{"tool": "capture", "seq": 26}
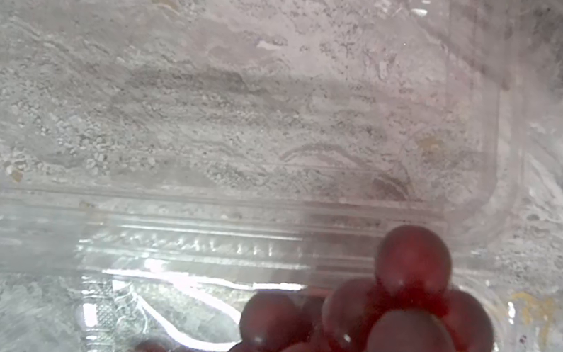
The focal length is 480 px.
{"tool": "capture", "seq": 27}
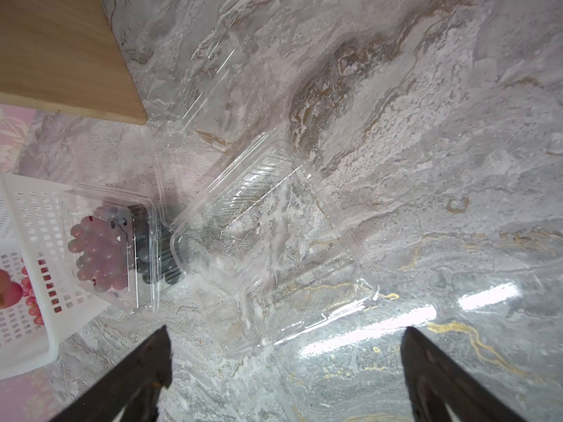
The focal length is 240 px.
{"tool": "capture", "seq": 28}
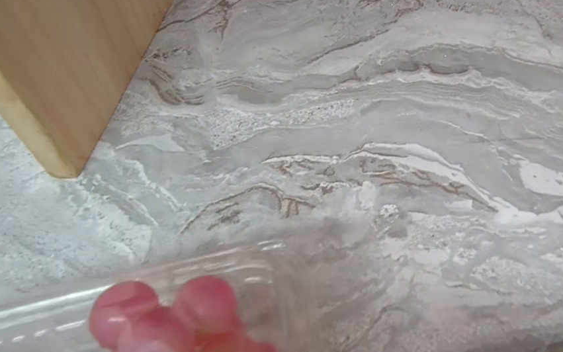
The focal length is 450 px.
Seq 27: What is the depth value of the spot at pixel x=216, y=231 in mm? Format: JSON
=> {"answer_mm": 290}
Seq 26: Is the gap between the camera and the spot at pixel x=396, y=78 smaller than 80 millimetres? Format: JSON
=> {"answer": false}
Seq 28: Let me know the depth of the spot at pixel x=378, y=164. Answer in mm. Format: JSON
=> {"answer_mm": 249}
